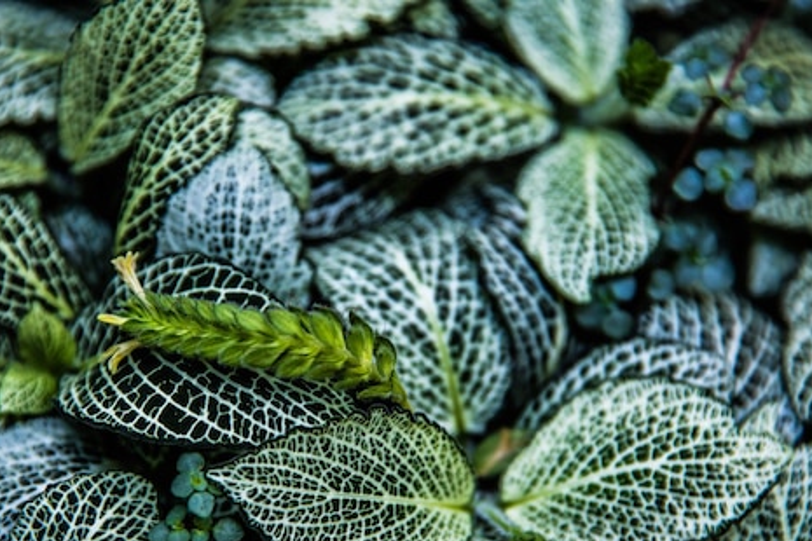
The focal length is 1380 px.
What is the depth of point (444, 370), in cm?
29.0
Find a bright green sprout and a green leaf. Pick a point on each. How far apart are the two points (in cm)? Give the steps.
Bright green sprout: at (257, 337), depth: about 25.1 cm
Green leaf: at (638, 470), depth: about 27.5 cm
Difference across the image: about 7.9 cm
Depth difference = 27.5 - 25.1 = 2.4 cm
Total distance = sqrt(difference across the image^2 + depth difference^2) = sqrt(7.9^2 + 2.4^2) = 8.3 cm
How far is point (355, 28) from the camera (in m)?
0.301
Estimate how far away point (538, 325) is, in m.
0.297
